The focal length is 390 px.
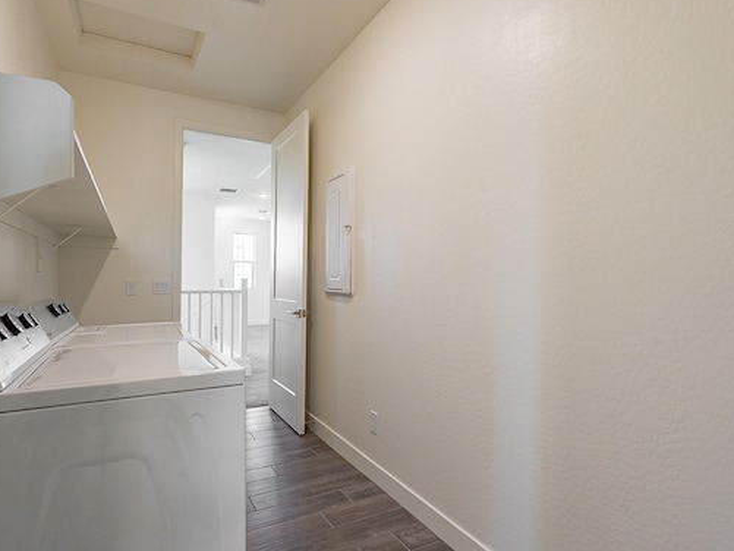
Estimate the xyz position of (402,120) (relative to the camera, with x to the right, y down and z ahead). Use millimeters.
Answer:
(168, -771, 1970)

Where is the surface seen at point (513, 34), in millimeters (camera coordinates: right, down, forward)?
(509, -846, 1416)

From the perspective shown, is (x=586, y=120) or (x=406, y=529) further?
(x=406, y=529)

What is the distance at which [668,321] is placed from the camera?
1.02 m

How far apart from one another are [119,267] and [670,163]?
10.1 ft

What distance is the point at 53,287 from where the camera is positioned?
7.96 feet

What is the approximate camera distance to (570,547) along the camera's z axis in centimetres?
121

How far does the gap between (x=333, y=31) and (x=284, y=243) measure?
1514 millimetres

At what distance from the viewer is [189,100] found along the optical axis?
2952 millimetres

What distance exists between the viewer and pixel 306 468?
2276 mm

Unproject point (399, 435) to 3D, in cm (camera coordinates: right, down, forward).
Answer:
(15, 81, 196)

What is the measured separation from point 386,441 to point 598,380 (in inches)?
47.9

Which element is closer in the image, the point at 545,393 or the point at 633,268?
the point at 633,268

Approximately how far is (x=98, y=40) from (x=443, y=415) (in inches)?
116

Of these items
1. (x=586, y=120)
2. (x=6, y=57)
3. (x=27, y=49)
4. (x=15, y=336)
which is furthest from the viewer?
(x=27, y=49)

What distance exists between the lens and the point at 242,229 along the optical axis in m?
9.16

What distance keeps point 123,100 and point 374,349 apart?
254 cm

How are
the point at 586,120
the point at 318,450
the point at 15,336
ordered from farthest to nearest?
the point at 318,450, the point at 586,120, the point at 15,336

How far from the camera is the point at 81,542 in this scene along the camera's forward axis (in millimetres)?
773

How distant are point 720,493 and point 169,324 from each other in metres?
2.12

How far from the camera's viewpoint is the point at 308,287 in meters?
2.95

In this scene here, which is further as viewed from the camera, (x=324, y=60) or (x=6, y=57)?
(x=324, y=60)

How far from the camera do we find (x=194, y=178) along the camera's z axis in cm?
571
